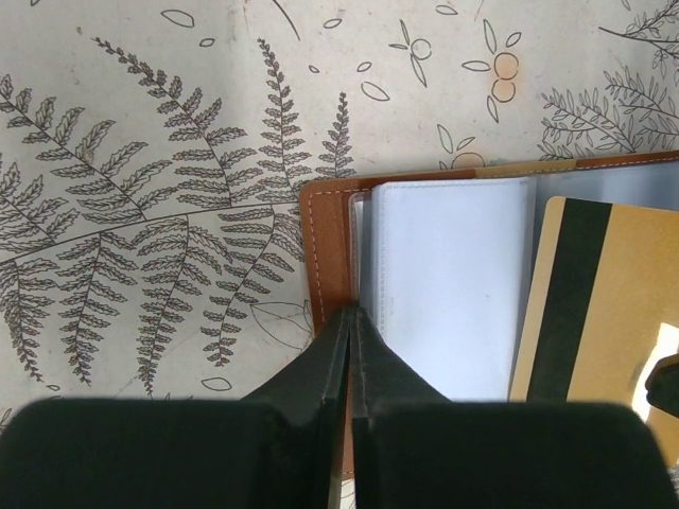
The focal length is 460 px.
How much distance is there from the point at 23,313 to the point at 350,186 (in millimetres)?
101

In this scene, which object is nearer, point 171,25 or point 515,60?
point 171,25

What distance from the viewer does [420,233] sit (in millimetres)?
141

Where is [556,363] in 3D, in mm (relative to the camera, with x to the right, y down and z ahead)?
(73, 37, 150)

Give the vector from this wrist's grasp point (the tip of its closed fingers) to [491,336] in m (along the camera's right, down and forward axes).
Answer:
(0.049, 0.008, 0.006)

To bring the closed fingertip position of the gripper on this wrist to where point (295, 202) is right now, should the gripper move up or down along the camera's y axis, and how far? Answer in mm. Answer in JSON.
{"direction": "up", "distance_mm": 37}

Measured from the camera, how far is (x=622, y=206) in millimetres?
129

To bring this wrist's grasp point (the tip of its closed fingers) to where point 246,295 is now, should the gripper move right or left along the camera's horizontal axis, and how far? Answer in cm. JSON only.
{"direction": "left", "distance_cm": 3.3}

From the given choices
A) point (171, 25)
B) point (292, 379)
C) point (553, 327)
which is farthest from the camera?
point (553, 327)

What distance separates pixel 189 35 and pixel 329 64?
40mm

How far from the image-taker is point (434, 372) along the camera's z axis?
0.499ft

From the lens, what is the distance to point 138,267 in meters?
0.14

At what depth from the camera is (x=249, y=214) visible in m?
0.14

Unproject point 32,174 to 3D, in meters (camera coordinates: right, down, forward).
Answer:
(-0.083, -0.022, 0.126)

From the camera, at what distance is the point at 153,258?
0.14 metres

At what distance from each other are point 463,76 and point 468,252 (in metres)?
0.06

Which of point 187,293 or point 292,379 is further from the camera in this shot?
point 187,293

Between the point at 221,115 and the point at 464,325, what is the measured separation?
0.332 ft

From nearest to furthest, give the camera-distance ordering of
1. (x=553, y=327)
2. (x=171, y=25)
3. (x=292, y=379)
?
(x=292, y=379) < (x=171, y=25) < (x=553, y=327)

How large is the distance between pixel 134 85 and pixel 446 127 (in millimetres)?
96

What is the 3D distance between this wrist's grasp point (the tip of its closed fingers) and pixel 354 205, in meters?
0.04

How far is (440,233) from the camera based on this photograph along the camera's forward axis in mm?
143

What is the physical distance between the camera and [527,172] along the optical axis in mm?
158

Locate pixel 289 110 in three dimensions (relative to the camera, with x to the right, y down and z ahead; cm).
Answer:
(-1.5, -4.3, 13.9)

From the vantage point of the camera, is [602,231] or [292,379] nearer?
[292,379]

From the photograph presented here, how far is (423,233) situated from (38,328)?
0.12m

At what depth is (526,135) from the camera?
0.523 feet
